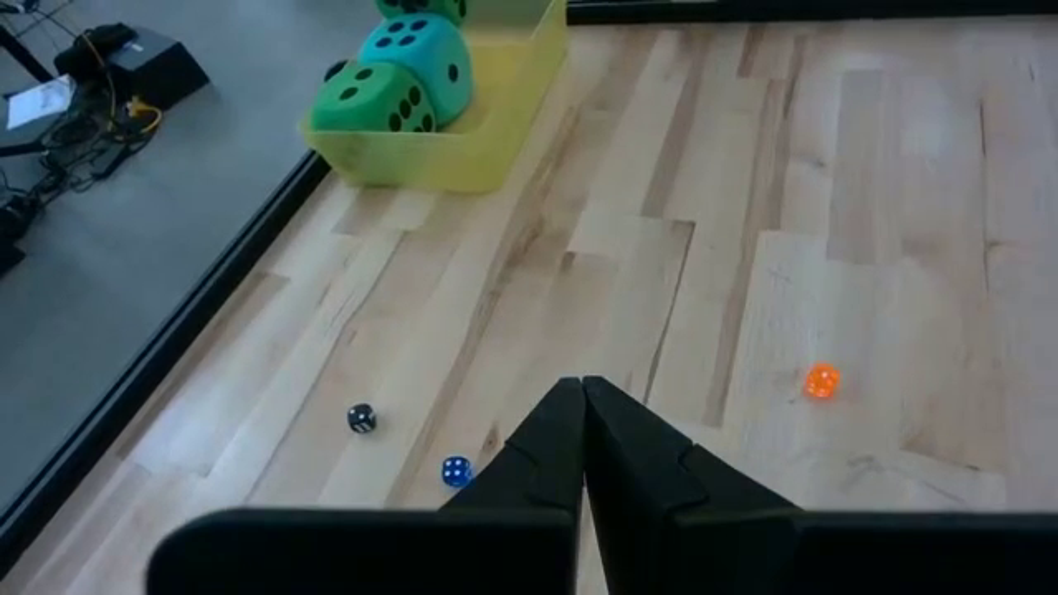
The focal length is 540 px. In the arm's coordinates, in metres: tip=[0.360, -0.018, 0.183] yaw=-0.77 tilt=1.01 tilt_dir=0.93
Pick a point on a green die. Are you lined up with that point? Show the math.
Green die: at (372, 99)
Going straight down, the gripper lands at: (634, 579)
Error right in the image ~ -0.170 m
Error up in the image ~ 0.345 m
Image right, in the arm's axes = (cos(yaw), sin(yaw)) = (cos(-0.77), sin(-0.77)) = (0.718, -0.696)
Image up, in the arm's axes = (-sin(yaw), cos(yaw)) = (0.696, 0.718)
Move = error right * image right + error up * image up = -0.170 * (0.718, -0.696) + 0.345 * (0.696, 0.718) = (0.118, 0.366) m
Goal = tip + move = (0.360, -0.018) + (0.118, 0.366) = (0.478, 0.348) m
Distance to move = sqrt(0.118**2 + 0.366**2) = 0.385 m
Lined up (within 0.02 m)? 0.385 >= 0.02, so no
